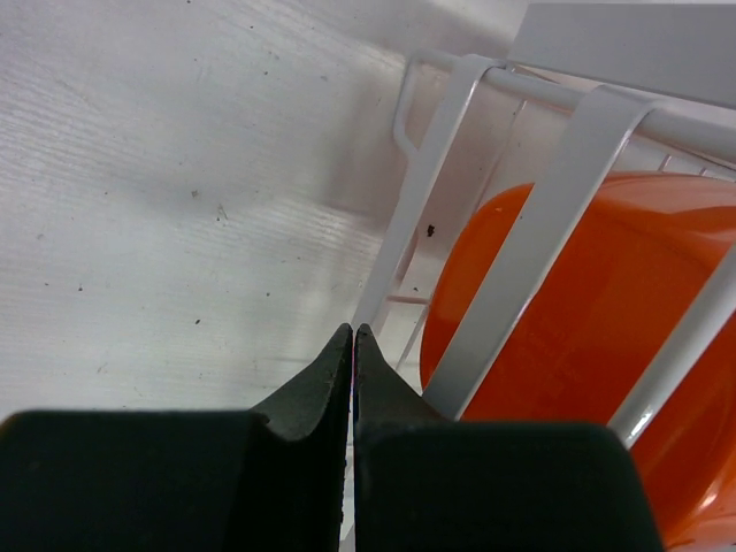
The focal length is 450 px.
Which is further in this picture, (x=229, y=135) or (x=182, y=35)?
(x=229, y=135)

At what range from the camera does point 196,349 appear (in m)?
0.207

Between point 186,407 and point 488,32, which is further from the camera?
point 186,407

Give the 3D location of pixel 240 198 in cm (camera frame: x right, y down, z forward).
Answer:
(-5.3, -3.2, 17.7)

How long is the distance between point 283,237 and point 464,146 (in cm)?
8.9

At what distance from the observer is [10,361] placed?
180 mm

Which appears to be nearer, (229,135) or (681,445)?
(681,445)

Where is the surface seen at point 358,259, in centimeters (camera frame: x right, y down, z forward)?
(-0.8, -1.0, 21.2)

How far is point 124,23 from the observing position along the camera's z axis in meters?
0.136

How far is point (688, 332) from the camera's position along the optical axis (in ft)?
0.294

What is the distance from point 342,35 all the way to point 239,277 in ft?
0.345

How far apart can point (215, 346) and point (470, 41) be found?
17.2 centimetres

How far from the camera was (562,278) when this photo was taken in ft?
0.365

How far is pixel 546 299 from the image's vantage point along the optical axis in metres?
0.114

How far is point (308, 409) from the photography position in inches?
3.13

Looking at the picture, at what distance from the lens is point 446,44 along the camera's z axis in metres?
0.172

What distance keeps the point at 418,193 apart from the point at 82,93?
11.2cm
